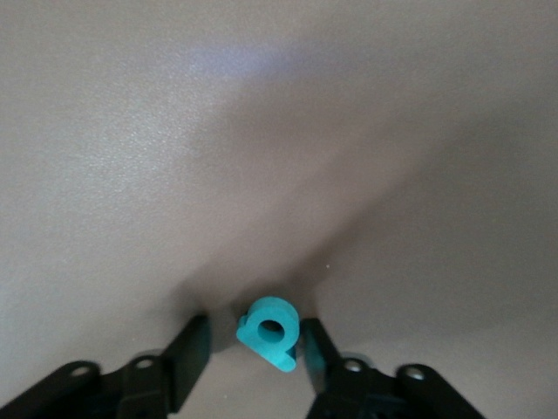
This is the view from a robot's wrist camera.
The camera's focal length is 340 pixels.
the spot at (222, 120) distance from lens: 13.0 cm.
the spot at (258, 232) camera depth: 14.1 cm.
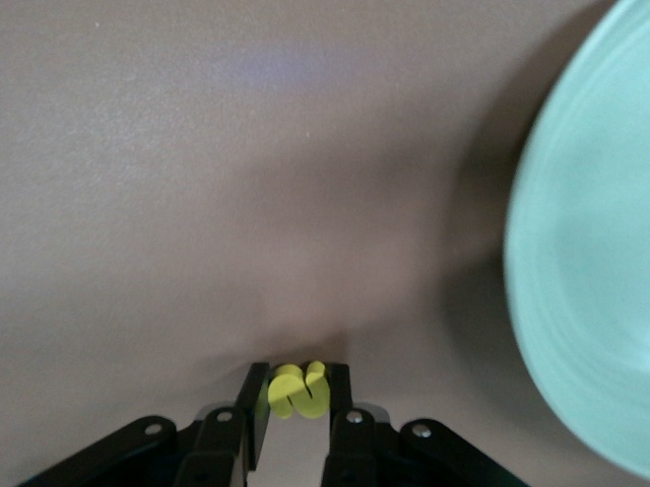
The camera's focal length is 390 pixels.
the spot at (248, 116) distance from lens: 13.8 cm.
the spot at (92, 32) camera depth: 13.2 cm.
